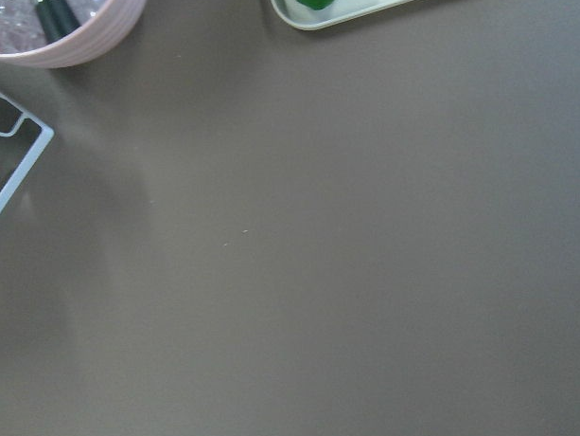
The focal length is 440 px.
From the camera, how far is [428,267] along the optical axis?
0.379 meters

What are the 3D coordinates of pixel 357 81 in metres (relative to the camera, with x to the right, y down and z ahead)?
(0.059, -0.120, 0.390)

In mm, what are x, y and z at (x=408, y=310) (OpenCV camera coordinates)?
(102, 79, 379)

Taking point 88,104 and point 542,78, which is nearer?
point 542,78

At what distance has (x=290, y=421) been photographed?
0.384 metres

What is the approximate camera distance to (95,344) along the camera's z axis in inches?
15.81

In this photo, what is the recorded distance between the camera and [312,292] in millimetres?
386

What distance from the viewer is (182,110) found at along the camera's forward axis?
40.3 cm

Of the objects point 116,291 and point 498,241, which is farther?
point 116,291

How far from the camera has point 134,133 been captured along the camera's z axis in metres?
0.406

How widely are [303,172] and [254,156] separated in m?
0.047

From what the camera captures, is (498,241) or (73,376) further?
(73,376)

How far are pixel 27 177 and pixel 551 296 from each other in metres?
0.480

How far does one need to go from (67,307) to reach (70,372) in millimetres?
59

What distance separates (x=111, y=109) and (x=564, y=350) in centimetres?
45.0

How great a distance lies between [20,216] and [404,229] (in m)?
0.355

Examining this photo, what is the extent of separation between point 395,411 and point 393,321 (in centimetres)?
7.6

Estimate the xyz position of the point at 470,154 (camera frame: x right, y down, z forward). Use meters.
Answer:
(0.155, -0.055, 0.379)

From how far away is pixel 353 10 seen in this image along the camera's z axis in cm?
38.9

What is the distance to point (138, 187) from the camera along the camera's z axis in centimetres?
40.4

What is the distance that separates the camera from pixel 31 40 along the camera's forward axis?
380 millimetres
